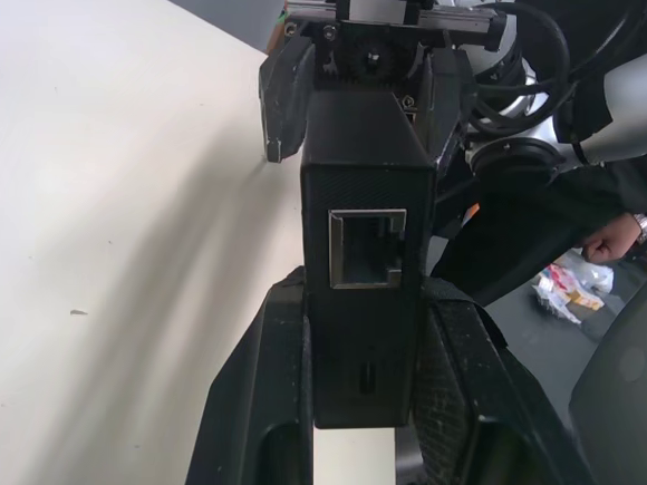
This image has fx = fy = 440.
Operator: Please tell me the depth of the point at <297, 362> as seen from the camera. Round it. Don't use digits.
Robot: six centimetres
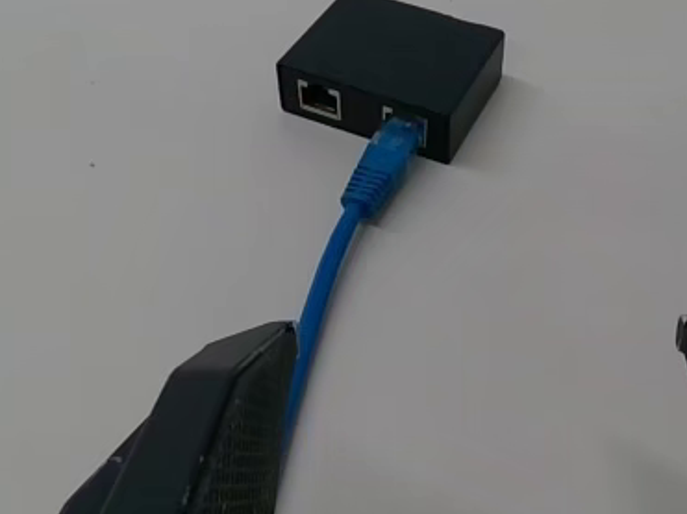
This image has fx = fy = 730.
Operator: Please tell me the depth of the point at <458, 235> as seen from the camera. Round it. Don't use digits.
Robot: eighteen centimetres
